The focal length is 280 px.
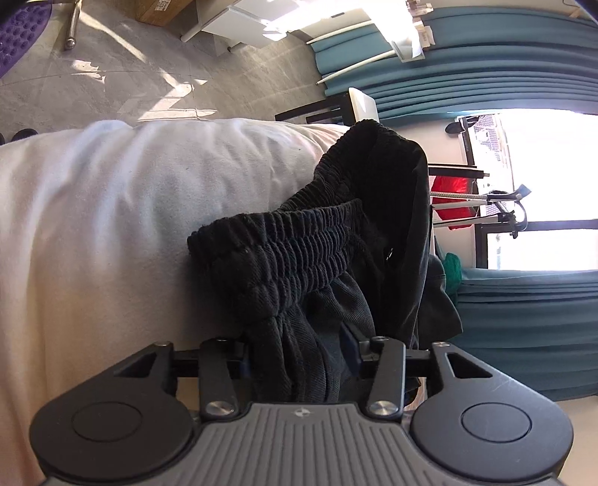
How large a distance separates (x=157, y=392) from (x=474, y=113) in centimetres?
213.5

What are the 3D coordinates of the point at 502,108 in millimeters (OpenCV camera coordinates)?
(1336, -1029, 1294)

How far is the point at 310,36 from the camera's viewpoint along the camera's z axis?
5.210 feet

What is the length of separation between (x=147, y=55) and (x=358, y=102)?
983mm

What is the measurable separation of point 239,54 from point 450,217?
4.962ft

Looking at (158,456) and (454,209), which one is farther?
(454,209)

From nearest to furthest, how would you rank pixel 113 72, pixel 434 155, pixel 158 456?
pixel 158 456
pixel 113 72
pixel 434 155

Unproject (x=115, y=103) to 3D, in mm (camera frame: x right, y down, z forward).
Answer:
(-628, -526, 653)

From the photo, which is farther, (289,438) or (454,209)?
(454,209)

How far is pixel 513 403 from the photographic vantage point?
0.052 meters

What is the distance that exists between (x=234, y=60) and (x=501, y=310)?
242.5 cm

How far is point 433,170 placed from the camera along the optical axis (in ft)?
3.615

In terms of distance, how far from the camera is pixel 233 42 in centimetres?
105.4

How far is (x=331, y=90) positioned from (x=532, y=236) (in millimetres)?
1949

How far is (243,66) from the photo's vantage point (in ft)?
3.813

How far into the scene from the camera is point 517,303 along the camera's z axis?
5.392 feet

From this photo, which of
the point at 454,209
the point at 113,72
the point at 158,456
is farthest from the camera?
the point at 454,209

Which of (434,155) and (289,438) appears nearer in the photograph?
(289,438)

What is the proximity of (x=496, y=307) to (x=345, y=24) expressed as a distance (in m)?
2.425

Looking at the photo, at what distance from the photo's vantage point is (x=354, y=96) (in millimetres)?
1146

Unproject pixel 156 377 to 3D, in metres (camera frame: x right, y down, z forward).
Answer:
(-0.045, 0.035, 0.071)

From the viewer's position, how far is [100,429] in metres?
0.045

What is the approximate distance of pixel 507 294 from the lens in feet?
5.494
